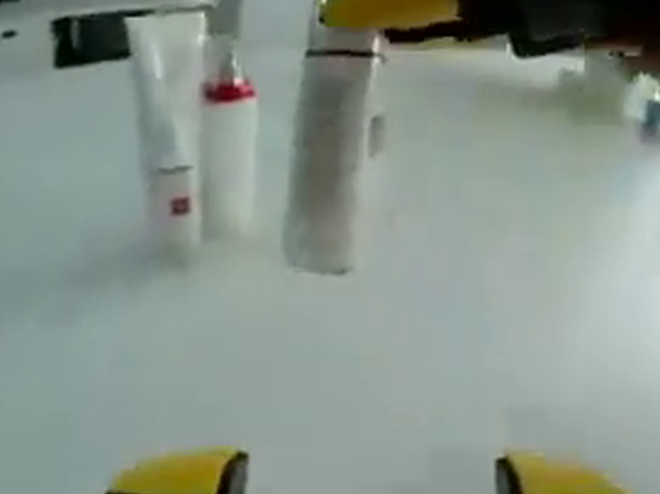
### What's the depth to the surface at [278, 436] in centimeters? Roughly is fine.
26 cm

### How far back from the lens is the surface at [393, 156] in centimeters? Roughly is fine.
61 cm

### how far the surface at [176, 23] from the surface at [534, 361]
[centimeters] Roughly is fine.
34 cm

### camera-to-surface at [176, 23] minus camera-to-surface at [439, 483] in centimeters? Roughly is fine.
9 cm

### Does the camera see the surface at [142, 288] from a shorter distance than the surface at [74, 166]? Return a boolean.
true

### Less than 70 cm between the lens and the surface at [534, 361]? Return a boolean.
true

